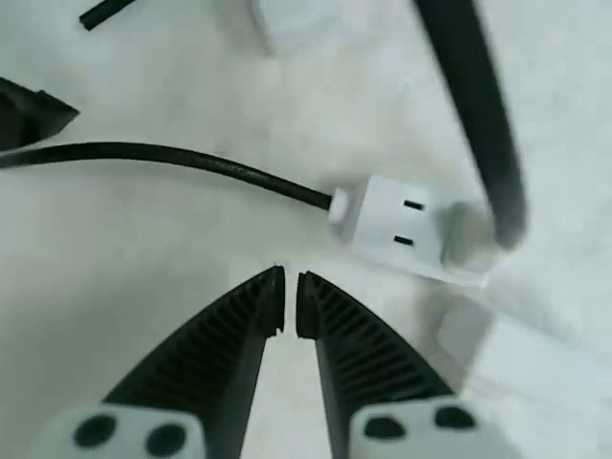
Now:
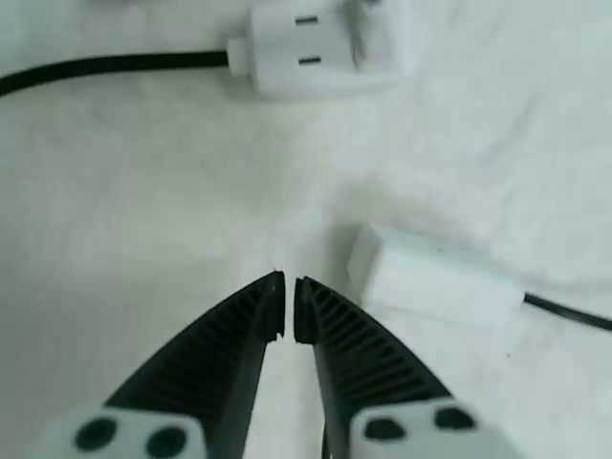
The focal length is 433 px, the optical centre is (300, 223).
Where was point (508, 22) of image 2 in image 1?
[601, 132]
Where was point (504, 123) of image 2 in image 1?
[595, 221]
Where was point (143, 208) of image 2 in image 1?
[244, 254]
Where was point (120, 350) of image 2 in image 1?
hidden
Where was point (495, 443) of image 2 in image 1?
on the gripper
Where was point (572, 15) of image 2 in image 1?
out of view
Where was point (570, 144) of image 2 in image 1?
out of view
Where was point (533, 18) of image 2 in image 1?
out of view
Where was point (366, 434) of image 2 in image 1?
on the gripper
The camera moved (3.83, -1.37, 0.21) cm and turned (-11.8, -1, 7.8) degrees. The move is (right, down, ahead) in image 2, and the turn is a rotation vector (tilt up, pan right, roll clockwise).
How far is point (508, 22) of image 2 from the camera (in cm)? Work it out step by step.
Match in image 1: (601, 132)
Lens distortion: small
With the camera's turn undone = (601, 132) rotated by (11.8, 1, -7.8) degrees = (614, -14)
Shift in x = 614 - 508 = 106 px
Pixels from centre = 614 - 300 = 314 px
Depth = (focal length * move right - pixels from centre * move ahead) / shift = (433 * 3.83 - 314 * 0.21) / 106 = (1658.39 - 65.94) / 106 = 1592.45 / 106 = 15.0 cm
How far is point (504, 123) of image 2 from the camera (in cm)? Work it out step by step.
Match in image 1: (595, 221)
Lens distortion: small
With the camera's turn undone = (595, 221) rotated by (11.8, 1, -7.8) degrees = (607, 87)
Shift in x = 607 - 504 = 103 px
Pixels from centre = 607 - 300 = 307 px
Depth = (focal length * move right - pixels from centre * move ahead) / shift = (433 * 3.83 - 307 * 0.21) / 103 = (1658.39 - 64.47) / 103 = 1593.92 / 103 = 15.5 cm
